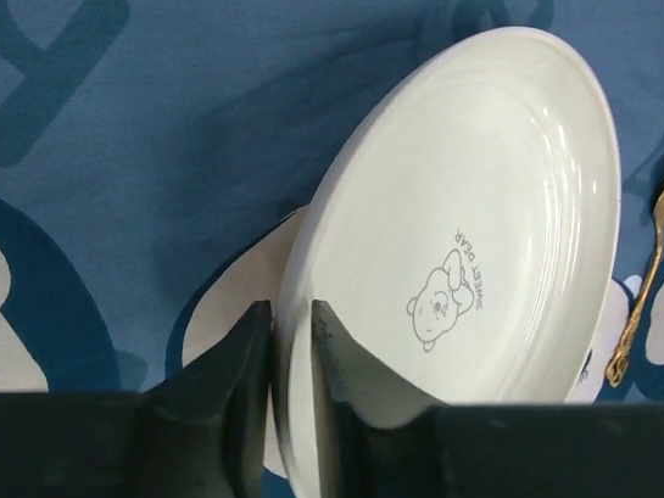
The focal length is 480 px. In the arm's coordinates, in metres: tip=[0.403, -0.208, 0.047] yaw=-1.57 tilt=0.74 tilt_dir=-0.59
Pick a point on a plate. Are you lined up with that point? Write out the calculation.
Plate: pixel (459, 228)
Where the gripper would land if lowered straight down: (257, 288)
Offset right in the picture ≈ 0.084 m
Offset up in the picture ≈ 0.016 m
Picture right, in the arm's axes = (cos(yaw), sin(yaw)) = (cos(-1.57), sin(-1.57)) = (0.001, -1.000)
Picture up, in the arm's axes = (-sin(yaw), cos(yaw)) = (1.000, 0.001)
Move = offset right · picture right + offset up · picture up = 0.084 · (0.001, -1.000) + 0.016 · (1.000, 0.001) = (0.016, -0.084) m
Goal = tip + move = (0.403, -0.208) + (0.016, -0.084) = (0.419, -0.292) m
Length of the move = √(0.016² + (-0.084)²) = 0.086 m
Lined up (within 0.02 m)? 0.086 ≥ 0.02, so no
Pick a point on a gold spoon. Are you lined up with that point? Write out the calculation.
Gold spoon: pixel (617, 367)
Where the gripper would land if lowered straight down: (257, 288)
Offset right in the picture ≈ 0.260 m
Offset up in the picture ≈ -0.101 m
Picture right, in the arm's axes = (cos(yaw), sin(yaw)) = (cos(-1.57), sin(-1.57)) = (0.001, -1.000)
Picture up, in the arm's axes = (-sin(yaw), cos(yaw)) = (1.000, 0.001)
Move = offset right · picture right + offset up · picture up = 0.260 · (0.001, -1.000) + (-0.101) · (1.000, 0.001) = (-0.101, -0.260) m
Goal = tip + move = (0.403, -0.208) + (-0.101, -0.260) = (0.302, -0.468) m
Length of the move = √((-0.101)² + (-0.260)²) = 0.279 m
Lined up (within 0.02 m)? 0.279 ≥ 0.02, so no
